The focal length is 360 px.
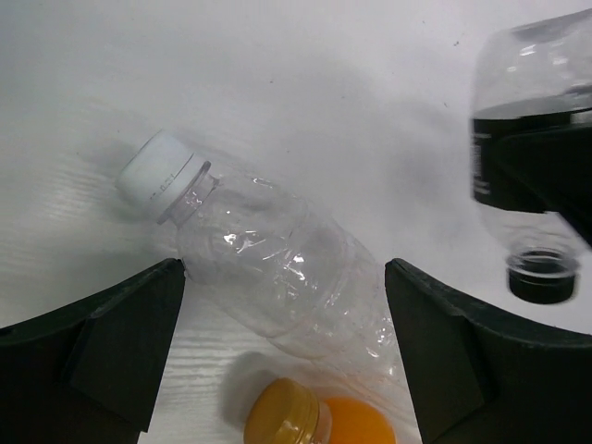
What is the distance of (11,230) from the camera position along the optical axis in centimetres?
14.2

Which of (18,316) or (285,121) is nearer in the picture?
(18,316)

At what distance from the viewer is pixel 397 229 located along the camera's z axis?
243mm

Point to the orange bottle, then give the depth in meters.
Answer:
(309, 425), 0.167 meters

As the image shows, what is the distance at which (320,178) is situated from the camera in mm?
213

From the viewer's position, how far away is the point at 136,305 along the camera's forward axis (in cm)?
10.7

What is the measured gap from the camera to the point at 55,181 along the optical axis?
0.149 meters

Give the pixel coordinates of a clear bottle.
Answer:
[296,290]

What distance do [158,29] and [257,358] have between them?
0.171 metres

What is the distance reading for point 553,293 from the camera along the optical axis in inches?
7.16

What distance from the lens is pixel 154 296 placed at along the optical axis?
0.399ft

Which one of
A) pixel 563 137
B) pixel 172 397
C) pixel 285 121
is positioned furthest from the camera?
pixel 285 121

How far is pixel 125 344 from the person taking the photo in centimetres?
10.0

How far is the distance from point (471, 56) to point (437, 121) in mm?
70

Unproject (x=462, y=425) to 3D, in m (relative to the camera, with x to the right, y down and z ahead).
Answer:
(0.038, 0.046, 0.084)

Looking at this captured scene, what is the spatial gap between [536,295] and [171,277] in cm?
17.9

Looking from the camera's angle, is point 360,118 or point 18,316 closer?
point 18,316

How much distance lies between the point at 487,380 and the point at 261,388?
0.146 meters

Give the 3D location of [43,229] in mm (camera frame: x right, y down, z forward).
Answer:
(-104, 1, 147)

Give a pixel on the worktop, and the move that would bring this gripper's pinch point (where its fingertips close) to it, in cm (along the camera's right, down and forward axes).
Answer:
[323, 74], offset (2.1, -10.7, 6.5)
